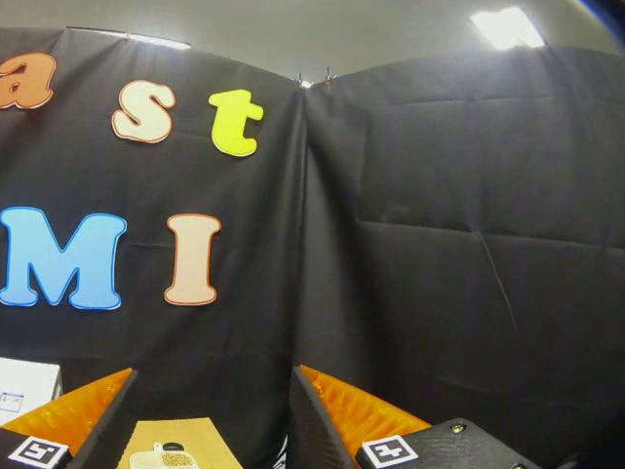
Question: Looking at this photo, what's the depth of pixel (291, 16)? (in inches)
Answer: 53.7 inches

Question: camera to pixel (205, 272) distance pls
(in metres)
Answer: 0.846 metres

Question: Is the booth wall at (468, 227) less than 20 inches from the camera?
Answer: no

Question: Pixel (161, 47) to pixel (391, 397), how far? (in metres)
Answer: 1.391 metres

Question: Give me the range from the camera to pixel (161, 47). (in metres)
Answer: 0.779 metres

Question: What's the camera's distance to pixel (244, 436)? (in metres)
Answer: 0.880 metres

